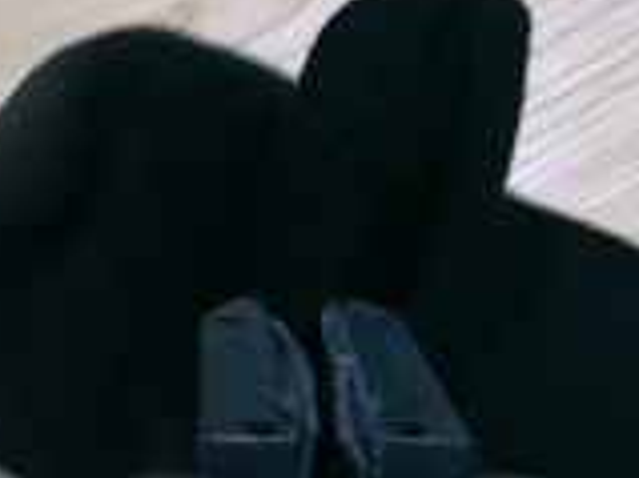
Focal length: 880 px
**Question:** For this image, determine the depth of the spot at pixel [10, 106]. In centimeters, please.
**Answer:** About 14.5 centimeters.

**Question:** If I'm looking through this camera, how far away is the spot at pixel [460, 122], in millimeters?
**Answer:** About 127 millimeters.

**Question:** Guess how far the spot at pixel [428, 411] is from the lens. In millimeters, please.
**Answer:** About 82 millimeters.

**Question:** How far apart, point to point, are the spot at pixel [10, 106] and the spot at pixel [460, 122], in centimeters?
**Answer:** About 7.4 centimeters.

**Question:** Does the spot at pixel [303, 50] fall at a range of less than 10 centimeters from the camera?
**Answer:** No.

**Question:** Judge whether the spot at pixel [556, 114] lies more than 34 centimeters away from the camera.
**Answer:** No.

